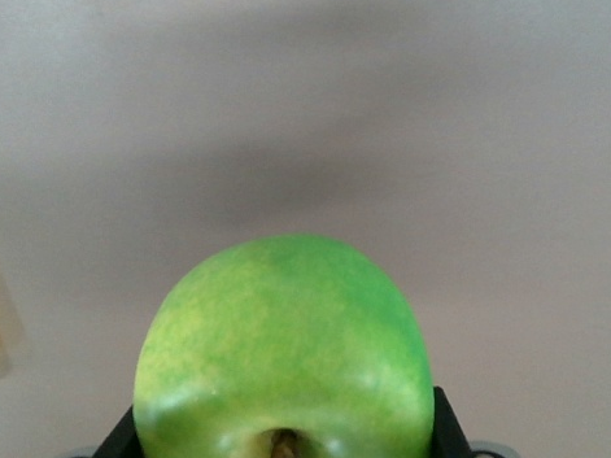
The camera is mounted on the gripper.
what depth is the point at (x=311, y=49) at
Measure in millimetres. 375 mm
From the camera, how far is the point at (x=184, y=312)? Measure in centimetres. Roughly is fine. 12 cm
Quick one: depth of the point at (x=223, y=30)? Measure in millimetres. 381 mm
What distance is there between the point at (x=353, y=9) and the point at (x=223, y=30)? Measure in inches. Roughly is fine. 4 in
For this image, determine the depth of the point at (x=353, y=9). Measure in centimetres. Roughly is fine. 36 cm
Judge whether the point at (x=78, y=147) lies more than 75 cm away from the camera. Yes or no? no
